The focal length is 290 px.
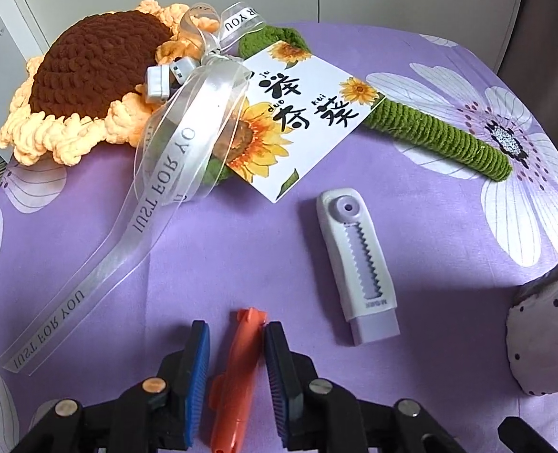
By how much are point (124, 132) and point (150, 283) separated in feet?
0.343

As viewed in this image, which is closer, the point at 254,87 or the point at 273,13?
the point at 254,87

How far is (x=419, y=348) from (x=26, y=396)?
21.8 centimetres

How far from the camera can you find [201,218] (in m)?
0.159

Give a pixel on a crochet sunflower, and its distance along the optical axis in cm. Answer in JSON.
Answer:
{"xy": [90, 83], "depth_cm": 15.5}

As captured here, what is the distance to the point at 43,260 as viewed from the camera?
0.146 meters

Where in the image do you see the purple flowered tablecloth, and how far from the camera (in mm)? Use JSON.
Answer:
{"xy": [190, 269], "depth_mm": 144}

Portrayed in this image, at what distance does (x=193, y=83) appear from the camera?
0.128 meters

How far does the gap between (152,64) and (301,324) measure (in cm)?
19.9

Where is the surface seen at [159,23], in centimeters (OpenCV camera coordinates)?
(-9.1, -17.5, 18.7)

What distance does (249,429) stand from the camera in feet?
0.341

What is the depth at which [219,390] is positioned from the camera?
110 mm

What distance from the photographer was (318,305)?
0.441ft

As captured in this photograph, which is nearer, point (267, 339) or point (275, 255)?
point (267, 339)

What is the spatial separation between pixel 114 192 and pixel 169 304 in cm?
9.2

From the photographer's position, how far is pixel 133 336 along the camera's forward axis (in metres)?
0.124

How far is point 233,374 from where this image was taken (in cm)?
11.0

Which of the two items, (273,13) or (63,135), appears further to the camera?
(273,13)

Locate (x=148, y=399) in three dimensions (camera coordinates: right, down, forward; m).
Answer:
(-0.035, 0.048, 0.065)

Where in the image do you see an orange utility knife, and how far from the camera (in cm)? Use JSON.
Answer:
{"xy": [235, 385], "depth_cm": 10.7}
